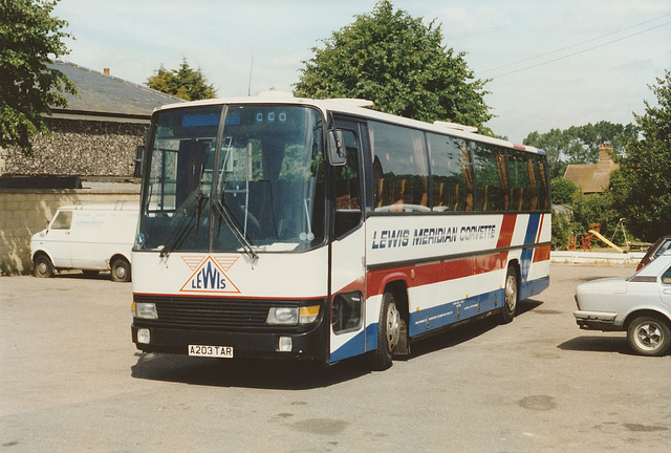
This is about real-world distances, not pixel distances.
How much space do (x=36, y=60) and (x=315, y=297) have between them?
19319 millimetres

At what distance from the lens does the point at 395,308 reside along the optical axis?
11453 millimetres

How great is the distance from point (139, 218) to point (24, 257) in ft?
66.7

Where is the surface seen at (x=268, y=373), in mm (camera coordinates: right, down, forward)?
(-840, 1859, 10688)

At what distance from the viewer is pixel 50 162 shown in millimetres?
33938

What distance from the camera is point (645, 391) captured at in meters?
9.44

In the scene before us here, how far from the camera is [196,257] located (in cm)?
943

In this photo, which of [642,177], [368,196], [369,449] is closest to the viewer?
[369,449]

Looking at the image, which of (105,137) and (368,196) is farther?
(105,137)

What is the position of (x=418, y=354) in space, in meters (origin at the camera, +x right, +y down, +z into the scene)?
(1.23, 1.90, 12.52)

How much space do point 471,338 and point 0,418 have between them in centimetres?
869

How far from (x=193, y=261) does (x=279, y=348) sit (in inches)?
54.6

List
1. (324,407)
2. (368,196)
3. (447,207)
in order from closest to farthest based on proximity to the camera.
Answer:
(324,407)
(368,196)
(447,207)

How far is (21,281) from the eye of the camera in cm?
2553

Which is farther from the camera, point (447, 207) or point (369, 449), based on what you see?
point (447, 207)

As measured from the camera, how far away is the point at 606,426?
306 inches

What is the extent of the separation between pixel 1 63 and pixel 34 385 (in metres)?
17.4

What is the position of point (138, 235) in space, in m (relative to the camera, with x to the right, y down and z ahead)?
(-2.29, 0.10, 9.88)

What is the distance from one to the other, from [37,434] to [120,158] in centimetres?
3023

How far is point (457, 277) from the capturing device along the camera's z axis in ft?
45.0

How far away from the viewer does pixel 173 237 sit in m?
9.62

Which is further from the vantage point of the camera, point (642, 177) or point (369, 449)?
point (642, 177)

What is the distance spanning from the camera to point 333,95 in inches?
1583
